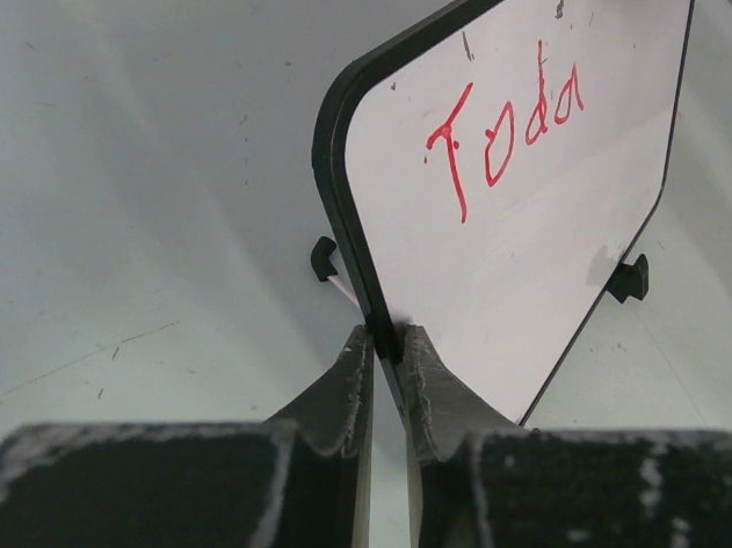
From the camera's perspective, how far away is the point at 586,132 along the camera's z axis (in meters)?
0.205

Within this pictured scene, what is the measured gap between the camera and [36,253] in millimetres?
249

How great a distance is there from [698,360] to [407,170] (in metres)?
0.327

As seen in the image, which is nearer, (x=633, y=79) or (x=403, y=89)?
(x=403, y=89)

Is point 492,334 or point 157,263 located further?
point 157,263

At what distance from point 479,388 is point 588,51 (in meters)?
0.137

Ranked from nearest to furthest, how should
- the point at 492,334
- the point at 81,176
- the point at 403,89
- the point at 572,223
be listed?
the point at 403,89 → the point at 492,334 → the point at 572,223 → the point at 81,176

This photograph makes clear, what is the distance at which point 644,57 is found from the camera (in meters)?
0.236

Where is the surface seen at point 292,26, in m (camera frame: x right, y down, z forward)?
(-0.051, -0.175, 0.356)

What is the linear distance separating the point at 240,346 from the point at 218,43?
204 millimetres

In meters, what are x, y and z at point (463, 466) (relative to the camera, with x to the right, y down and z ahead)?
(0.007, 0.013, 0.034)

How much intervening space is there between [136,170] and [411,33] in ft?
0.694

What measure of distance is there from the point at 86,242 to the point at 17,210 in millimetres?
35

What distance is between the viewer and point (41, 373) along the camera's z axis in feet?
0.750

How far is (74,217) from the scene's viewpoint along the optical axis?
0.855ft

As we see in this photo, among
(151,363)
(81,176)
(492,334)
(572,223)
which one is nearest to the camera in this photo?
(492,334)

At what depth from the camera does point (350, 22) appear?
37.3 cm

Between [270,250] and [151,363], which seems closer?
[151,363]

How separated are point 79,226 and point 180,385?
9.7cm

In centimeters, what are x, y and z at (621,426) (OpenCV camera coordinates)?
(16.0, 9.6, 30.1)

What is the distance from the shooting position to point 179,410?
9.37 inches

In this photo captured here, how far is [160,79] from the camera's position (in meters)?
0.308

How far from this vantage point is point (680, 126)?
17.45 inches
